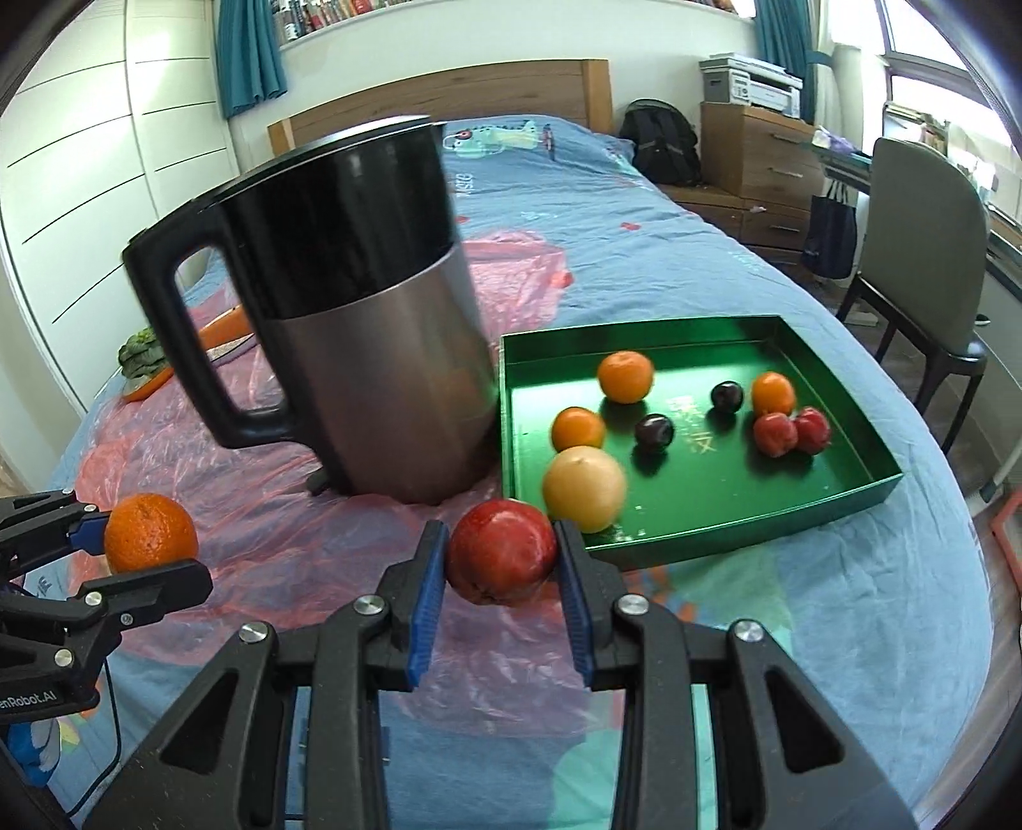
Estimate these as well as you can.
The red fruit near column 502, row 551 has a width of 3.1 cm.
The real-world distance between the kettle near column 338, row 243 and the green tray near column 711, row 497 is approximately 26.0 cm.
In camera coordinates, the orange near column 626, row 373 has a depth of 28.4 cm.
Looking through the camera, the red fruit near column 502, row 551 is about 9.8 cm away.
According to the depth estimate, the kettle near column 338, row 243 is 14.8 cm from the camera.
